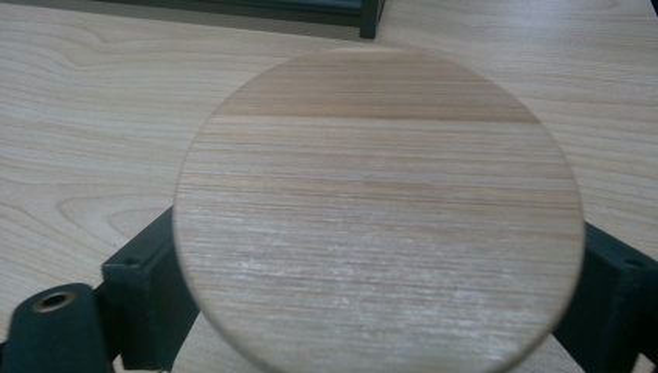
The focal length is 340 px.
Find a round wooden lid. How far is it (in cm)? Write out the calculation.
Location: (377, 215)
Edge pixels: (176, 210), (581, 210)
Apparent span = 581 - 176 = 405 px
Real span ≈ 6.1 cm
Distance from the camera = focal length × real span / apparent span = 340 × 6.1 / 405 = 5.1 cm
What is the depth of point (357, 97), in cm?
6.2
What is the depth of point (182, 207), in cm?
5.3
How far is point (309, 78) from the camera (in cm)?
6.4
